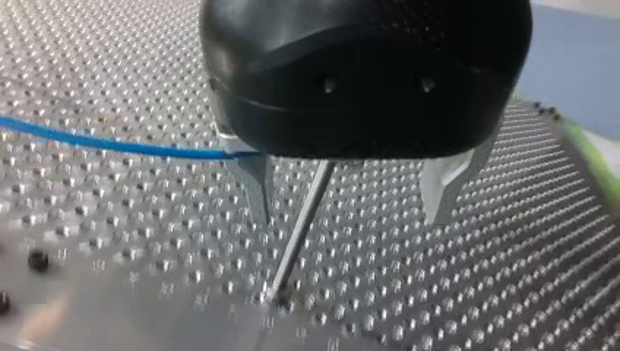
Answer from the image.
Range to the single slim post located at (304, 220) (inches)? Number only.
9.5
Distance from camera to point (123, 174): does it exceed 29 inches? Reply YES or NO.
NO
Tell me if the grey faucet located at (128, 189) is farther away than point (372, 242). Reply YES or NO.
not in the image
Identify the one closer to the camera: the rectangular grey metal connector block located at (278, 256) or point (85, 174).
no rectangular grey metal connector block in this image
